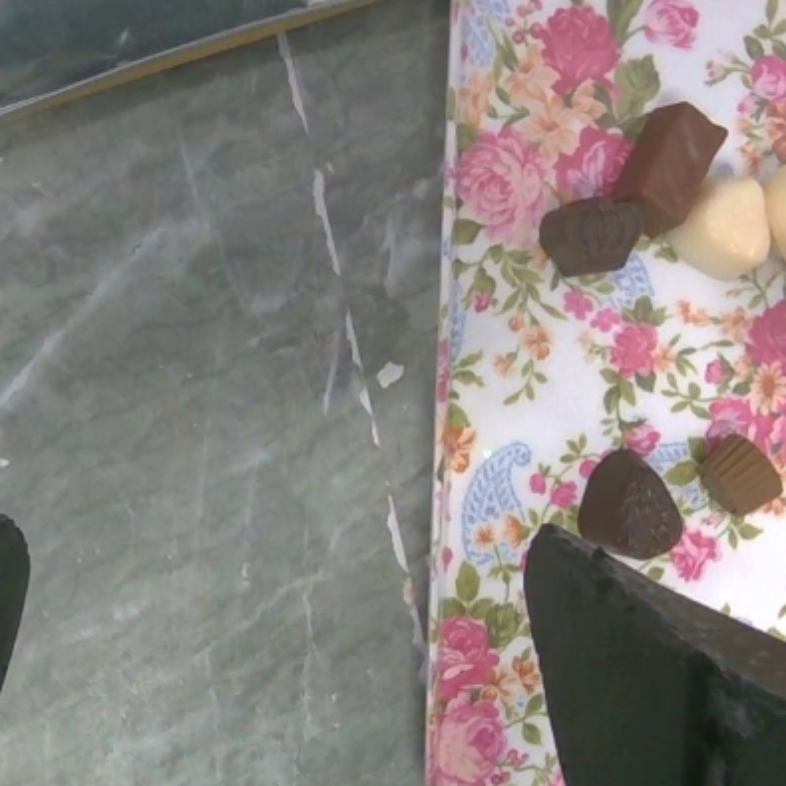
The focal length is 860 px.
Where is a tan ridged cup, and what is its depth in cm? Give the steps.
Pixel: (739, 472)
Edges: (713, 440), (760, 506)
Span in the image = √((760 - 713)² + (506 - 440)²) = 81 px
Physical span ≈ 2.6 cm
Depth = focal length × physical span / span in the image = 860 × 2.6 / 81 = 27.6 cm
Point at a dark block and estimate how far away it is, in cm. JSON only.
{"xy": [669, 160], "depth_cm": 25.6}
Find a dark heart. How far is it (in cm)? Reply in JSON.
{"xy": [629, 506], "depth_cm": 26.9}
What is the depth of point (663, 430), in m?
0.282
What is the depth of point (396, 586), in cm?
27.0
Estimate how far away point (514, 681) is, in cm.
28.1
